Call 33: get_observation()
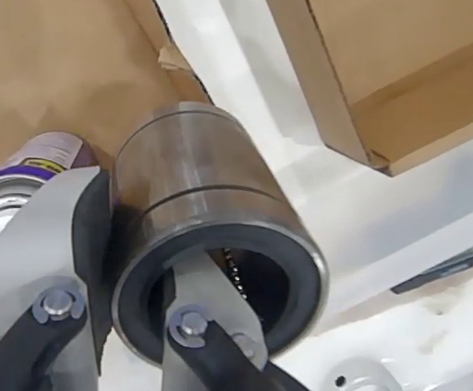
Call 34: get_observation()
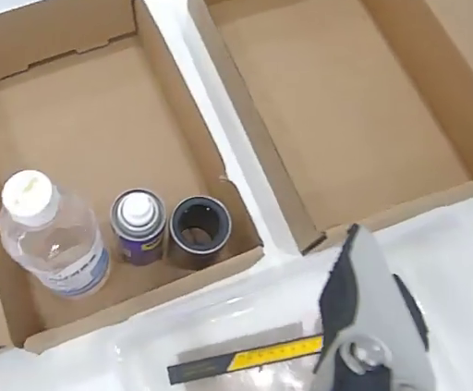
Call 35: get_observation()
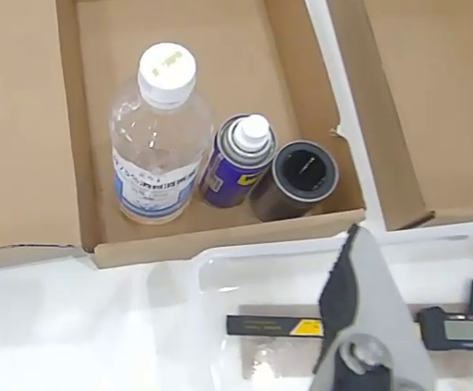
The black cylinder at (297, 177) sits 38 centimetres from the camera.
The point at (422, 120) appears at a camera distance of 48 centimetres.
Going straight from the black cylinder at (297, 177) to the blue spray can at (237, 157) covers 8 centimetres.
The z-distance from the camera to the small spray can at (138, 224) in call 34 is 32 centimetres.
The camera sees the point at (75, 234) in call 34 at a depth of 28 centimetres.
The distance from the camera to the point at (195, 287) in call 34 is 37 centimetres.
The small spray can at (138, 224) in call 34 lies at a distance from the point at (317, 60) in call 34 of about 31 centimetres.
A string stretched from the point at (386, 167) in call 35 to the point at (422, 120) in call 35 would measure 9 centimetres.
